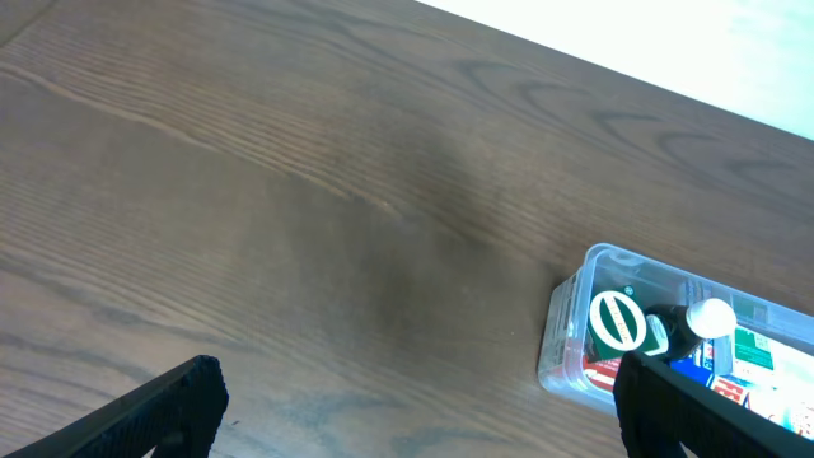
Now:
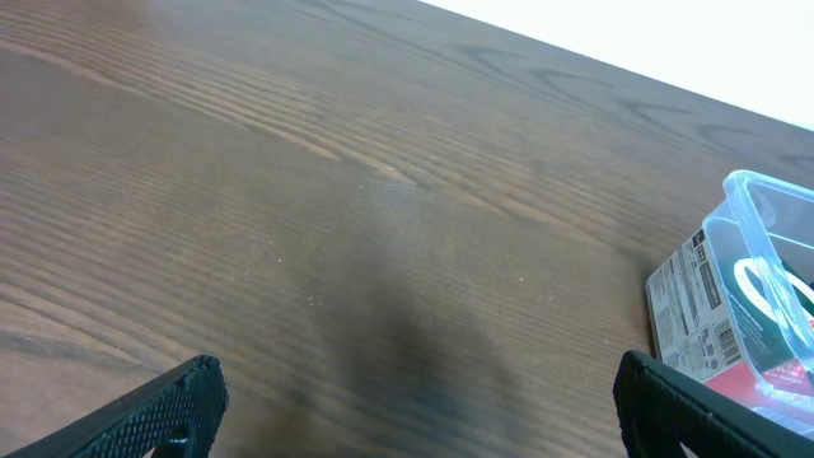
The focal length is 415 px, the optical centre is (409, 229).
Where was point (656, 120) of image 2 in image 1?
[620, 132]
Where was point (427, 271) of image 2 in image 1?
[403, 286]
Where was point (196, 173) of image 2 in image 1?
[258, 218]
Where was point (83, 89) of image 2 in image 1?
[178, 150]
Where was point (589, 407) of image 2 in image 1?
[489, 374]
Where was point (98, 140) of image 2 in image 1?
[196, 195]
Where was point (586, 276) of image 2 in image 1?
[512, 287]
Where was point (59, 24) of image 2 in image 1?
[151, 87]
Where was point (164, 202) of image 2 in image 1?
[242, 242]
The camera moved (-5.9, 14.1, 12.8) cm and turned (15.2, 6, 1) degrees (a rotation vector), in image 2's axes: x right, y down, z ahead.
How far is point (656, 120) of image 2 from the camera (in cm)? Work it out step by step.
In image 1: (620, 132)
Lens distortion: small
Without the rotation = (620, 132) rotated by (-15.2, -6, -1) degrees = (562, 243)
Shift in y = 243 − 120 = 123 px
Pixels from centre = 243 − 229 = 14 px
Depth = (focal length × move down − pixels from centre × move ahead) ÷ shift = (415 × 14.1 − 14 × 12.8) ÷ 123 = (5851.5 − 179.2) ÷ 123 = 5672.3 ÷ 123 = 46.1 cm
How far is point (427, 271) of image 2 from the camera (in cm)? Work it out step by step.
In image 1: (403, 286)
Lens distortion: small
Without the rotation = (403, 286) rotated by (-15.2, -6, -1) degrees = (359, 407)
Shift in y = 407 − 271 = 136 px
Pixels from centre = 407 − 229 = 178 px
Depth = (focal length × move down − pixels from centre × move ahead) ÷ shift = (415 × 14.1 − 178 × 12.8) ÷ 136 = (5851.5 − 2278.4) ÷ 136 = 3573.1 ÷ 136 = 26.3 cm
